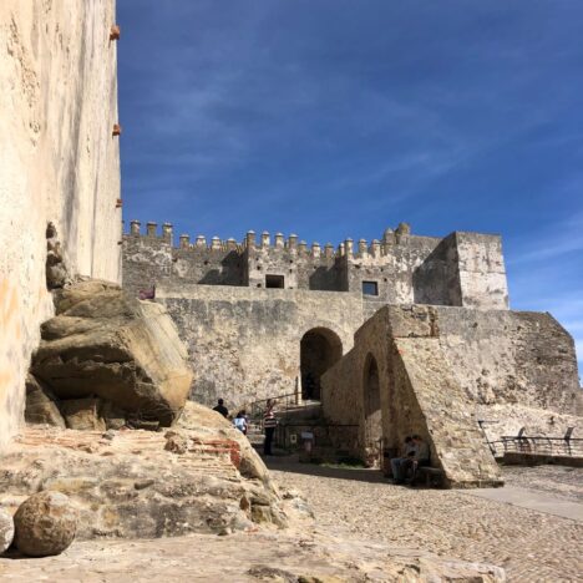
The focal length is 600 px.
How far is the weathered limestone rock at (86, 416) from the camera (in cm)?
386.7
